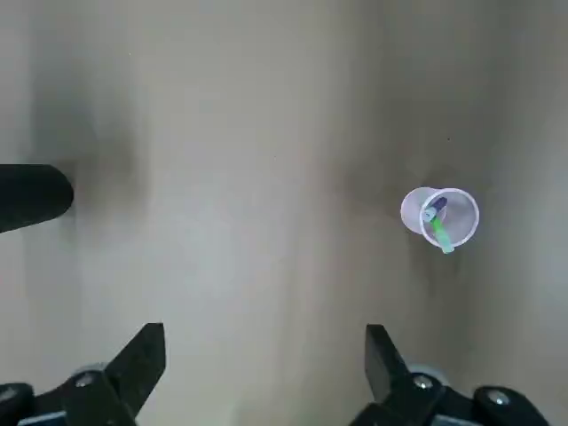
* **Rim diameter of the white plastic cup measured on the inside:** 8.1 centimetres
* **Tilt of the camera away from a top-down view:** 8°
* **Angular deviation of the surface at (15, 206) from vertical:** 3°
